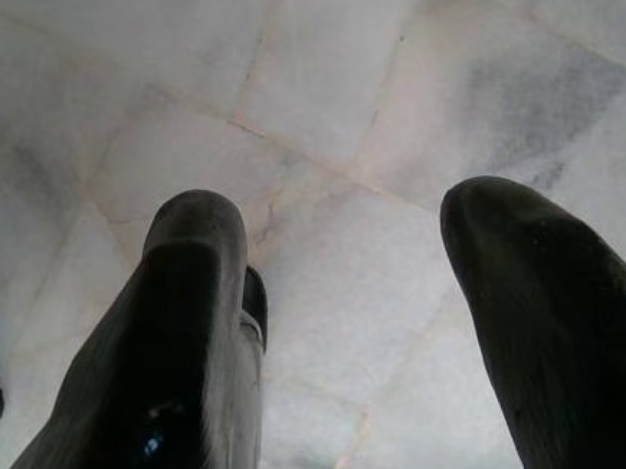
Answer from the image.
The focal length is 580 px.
> What's the camera depth reading for the spot at pixel (167, 143) (cm)? Roughly is fine. Return JSON.
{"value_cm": 62}
> What's the camera depth reading for the spot at pixel (498, 59) (cm)? Roughly is fine. Return JSON.
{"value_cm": 65}
> What's the camera depth reading for the spot at pixel (291, 317) (cm)? Roughly is fine. Return JSON.
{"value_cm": 64}
> What's the camera depth reading for the spot at pixel (603, 75) (cm)? Roughly is fine. Return JSON.
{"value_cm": 66}
> What's the camera depth reading for the spot at pixel (452, 435) (cm)? Roughly is fine. Return JSON.
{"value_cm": 66}
> What's the camera depth reading for the spot at pixel (89, 2) (cm)? Roughly is fine. Return JSON.
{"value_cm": 61}
> distance from camera to the spot at pixel (133, 197) (cm)? Roughly is fine. Return JSON.
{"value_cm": 62}
> Estimate the true distance between the spot at pixel (167, 143) and the spot at pixel (498, 59). [cm] Roughly is fine. Return JSON.
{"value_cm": 38}
